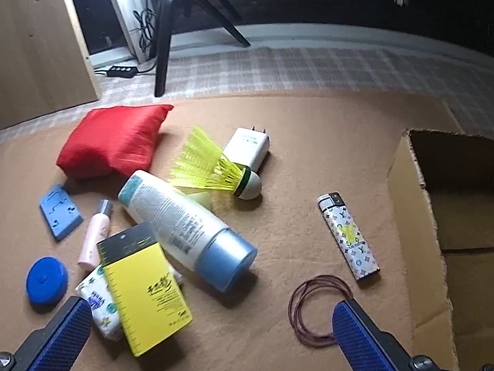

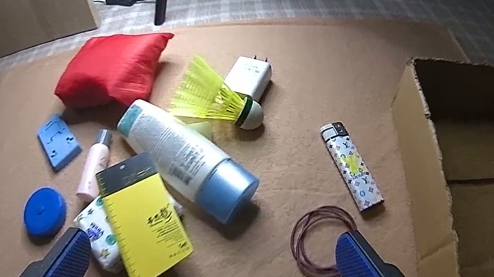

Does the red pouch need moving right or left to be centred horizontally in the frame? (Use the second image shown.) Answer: Right.
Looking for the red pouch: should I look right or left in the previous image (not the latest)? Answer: Left.
